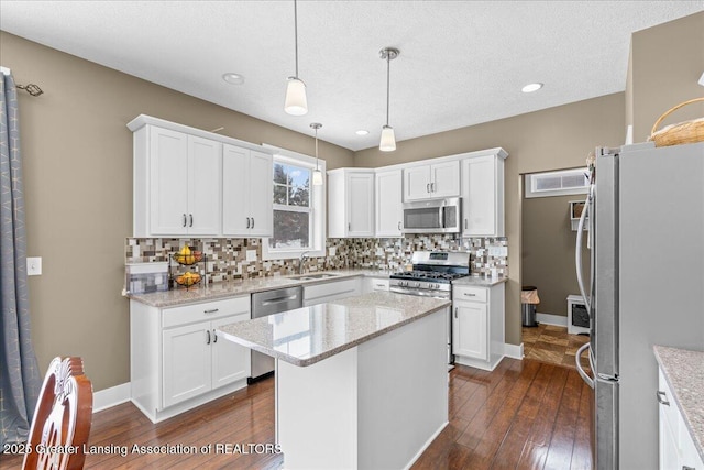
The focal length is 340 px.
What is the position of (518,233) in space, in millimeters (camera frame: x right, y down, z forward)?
(1902, -13, 3859)

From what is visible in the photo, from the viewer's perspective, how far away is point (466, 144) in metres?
4.27

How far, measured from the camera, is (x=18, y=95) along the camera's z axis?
234 centimetres

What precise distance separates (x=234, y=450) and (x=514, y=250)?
3.36 meters

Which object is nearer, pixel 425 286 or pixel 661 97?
pixel 661 97

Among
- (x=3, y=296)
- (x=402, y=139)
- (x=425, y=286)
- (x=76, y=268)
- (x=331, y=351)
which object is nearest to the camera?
(x=331, y=351)

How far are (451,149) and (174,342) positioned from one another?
3752 millimetres

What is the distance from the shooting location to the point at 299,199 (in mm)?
4559

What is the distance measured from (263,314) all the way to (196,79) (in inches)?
85.7

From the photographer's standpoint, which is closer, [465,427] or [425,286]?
[465,427]

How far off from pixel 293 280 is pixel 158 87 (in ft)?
7.34

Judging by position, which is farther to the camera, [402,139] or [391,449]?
[402,139]

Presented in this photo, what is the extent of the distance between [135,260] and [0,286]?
2.70 ft

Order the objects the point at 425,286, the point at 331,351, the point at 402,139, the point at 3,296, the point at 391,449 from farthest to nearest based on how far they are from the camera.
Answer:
the point at 402,139, the point at 425,286, the point at 3,296, the point at 391,449, the point at 331,351

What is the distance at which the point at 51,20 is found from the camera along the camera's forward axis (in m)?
2.18

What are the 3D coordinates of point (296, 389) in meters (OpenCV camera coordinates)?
(-0.30, 0.84, 1.85)

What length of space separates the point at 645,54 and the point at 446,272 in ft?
8.85

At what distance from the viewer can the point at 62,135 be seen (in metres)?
2.53

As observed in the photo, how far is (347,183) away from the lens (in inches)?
185

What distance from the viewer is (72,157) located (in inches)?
102

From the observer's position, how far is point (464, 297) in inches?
141

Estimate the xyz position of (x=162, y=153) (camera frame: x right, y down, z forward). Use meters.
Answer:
(-1.55, -0.67, 2.77)

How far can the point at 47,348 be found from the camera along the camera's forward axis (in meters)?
2.46
